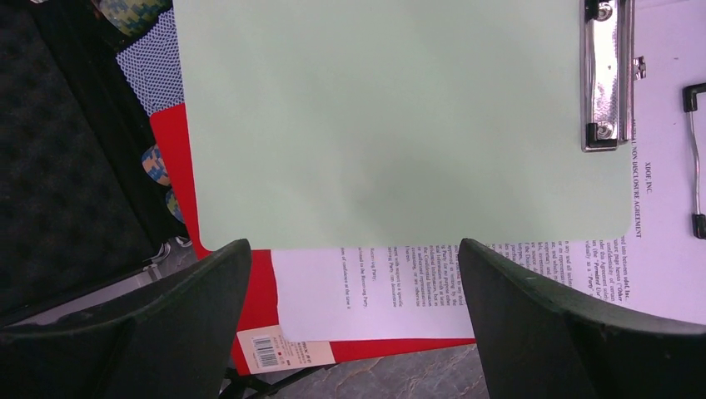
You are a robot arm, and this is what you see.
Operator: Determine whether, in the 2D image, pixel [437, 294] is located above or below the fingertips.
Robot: below
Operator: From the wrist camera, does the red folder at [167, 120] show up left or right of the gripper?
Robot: left
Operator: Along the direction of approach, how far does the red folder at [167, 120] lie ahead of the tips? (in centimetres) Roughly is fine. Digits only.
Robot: 15
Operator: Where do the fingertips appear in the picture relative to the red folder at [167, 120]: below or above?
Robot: below
